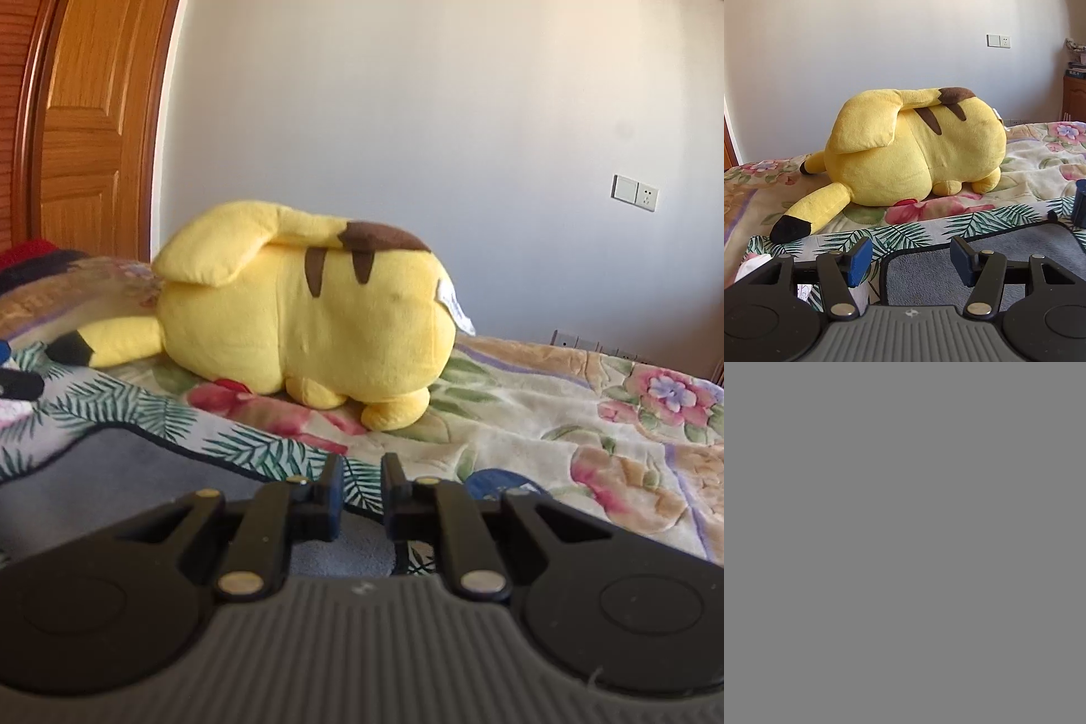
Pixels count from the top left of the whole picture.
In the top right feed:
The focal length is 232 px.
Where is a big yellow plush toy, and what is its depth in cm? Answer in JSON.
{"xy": [916, 153], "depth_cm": 40.2}
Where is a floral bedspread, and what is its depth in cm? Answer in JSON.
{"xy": [1050, 159], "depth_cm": 55.0}
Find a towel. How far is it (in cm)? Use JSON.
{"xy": [1015, 293], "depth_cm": 21.3}
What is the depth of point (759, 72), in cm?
104.0
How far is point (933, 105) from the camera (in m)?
0.415
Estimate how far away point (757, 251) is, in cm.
29.3
